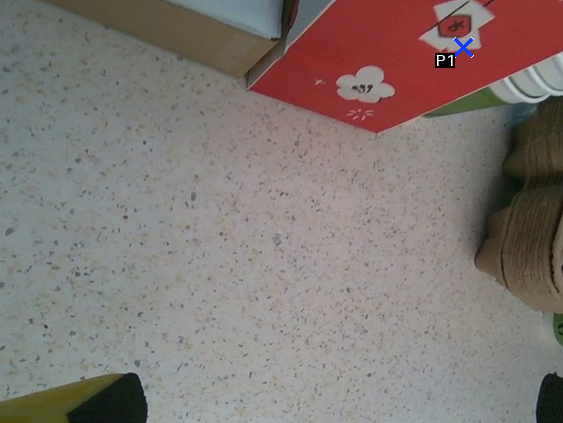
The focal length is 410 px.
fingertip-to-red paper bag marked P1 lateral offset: 59 mm right
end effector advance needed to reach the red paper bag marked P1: 161 mm
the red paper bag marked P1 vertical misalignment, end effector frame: 68 mm up
